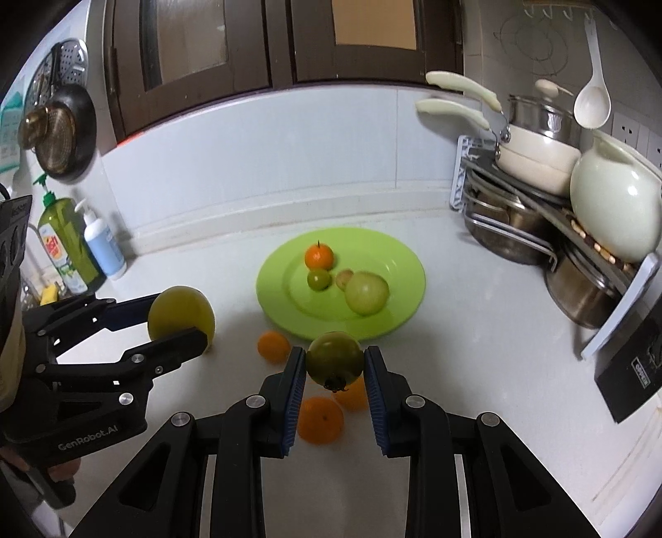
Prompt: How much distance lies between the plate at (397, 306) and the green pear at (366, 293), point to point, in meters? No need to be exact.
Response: 0.05 meters

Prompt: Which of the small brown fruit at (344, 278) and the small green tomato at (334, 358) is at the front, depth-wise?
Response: the small green tomato

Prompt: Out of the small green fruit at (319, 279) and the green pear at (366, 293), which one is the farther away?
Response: the small green fruit

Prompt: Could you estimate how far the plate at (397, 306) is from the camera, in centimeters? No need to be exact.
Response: 29 centimeters

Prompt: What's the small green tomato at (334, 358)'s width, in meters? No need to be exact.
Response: 0.03 meters

